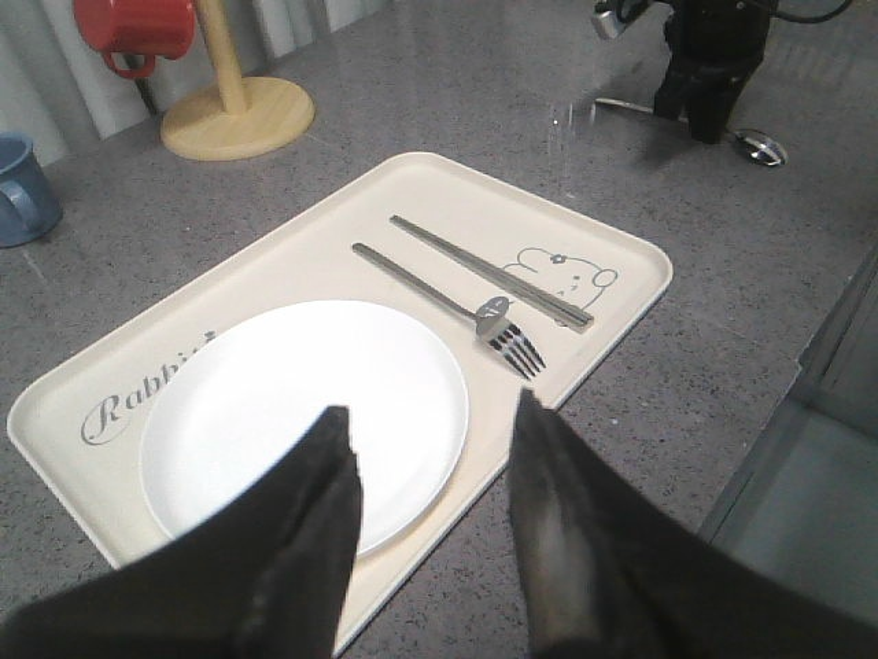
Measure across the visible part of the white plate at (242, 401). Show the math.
Actual size ≈ 18.0 cm
Opposite edges: (152, 410), (464, 435)
Size in pixels = √((464 − 152)² + (435 − 410)²) = 313 px
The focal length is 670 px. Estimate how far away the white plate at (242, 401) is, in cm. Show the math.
Depth = focal length × actual size / size in pixels = 670 × 18.0 / 313 = 38.5 cm
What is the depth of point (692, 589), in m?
0.067
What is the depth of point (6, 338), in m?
0.474
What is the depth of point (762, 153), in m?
0.574
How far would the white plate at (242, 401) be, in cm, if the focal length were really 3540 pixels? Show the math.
Depth = focal length × actual size / size in pixels = 3540 × 18.0 / 313 = 203.6 cm
